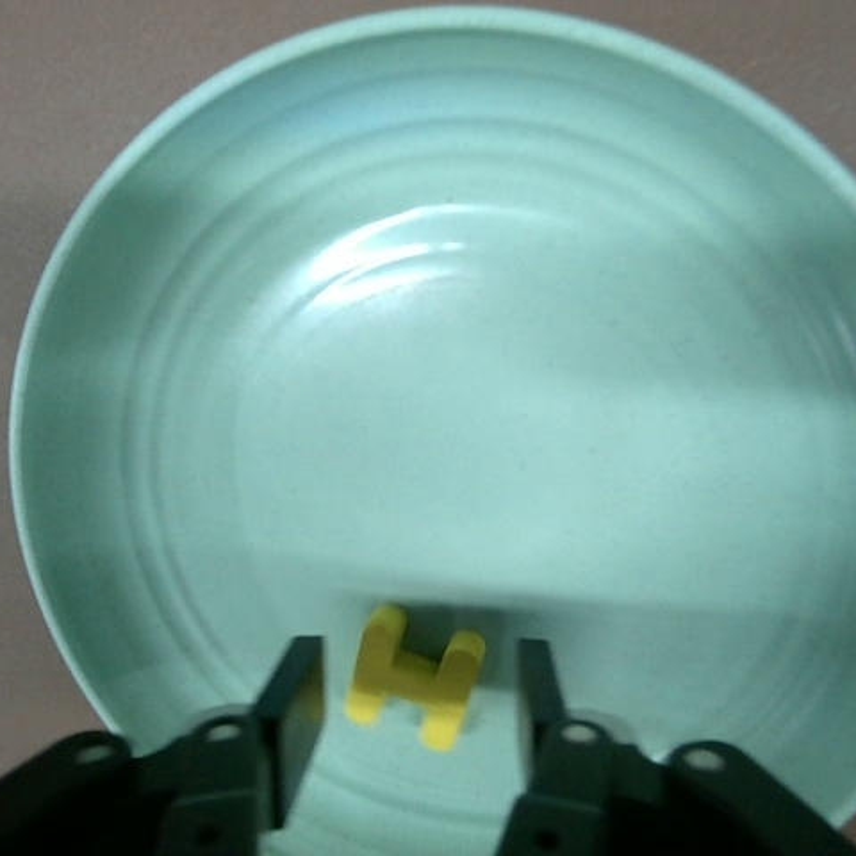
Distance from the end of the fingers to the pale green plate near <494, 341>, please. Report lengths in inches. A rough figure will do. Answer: approx. 3 in
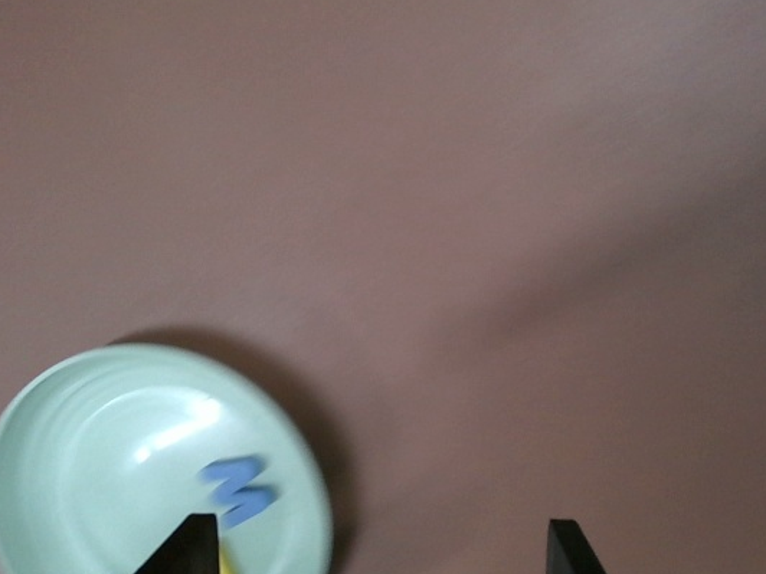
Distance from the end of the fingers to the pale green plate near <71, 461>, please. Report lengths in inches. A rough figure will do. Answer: approx. 10 in
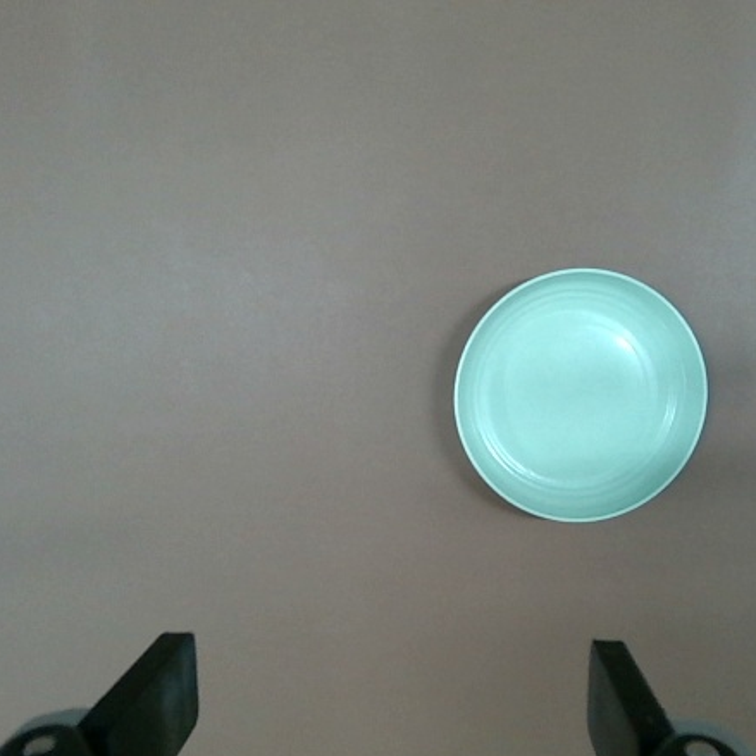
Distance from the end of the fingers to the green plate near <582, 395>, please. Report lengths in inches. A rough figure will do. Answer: approx. 16 in
